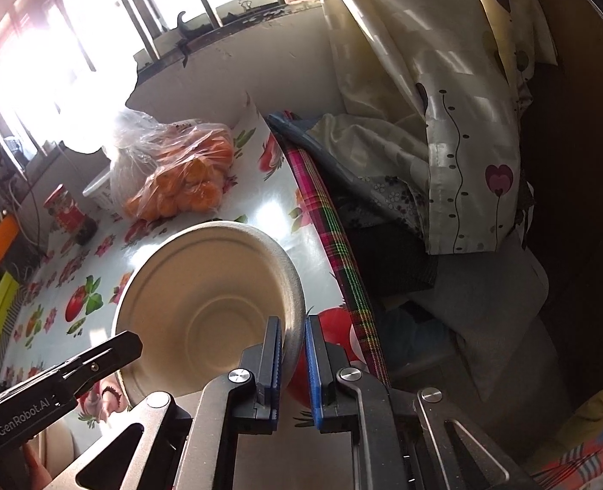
From this vantage point, how far off is the bowl near (203, 303)?
A. 17.9 cm
B. 8.8 cm
A
The surface at (335, 75) is how far from the bowl near (203, 303)?
A. 50.3 cm
B. 97.8 cm
A
What distance is the surface at (88, 406) from the camera at?
A. 16.2 cm
B. 25.7 cm
C. 40.8 cm
A
What's the depth to the surface at (428, 56)?
A. 5.0 cm
B. 23.4 cm
C. 10.8 cm
B
what depth is the surface at (489, 112) at
A. 47.0 cm
B. 205.7 cm
C. 22.5 cm
D. 98.4 cm
C
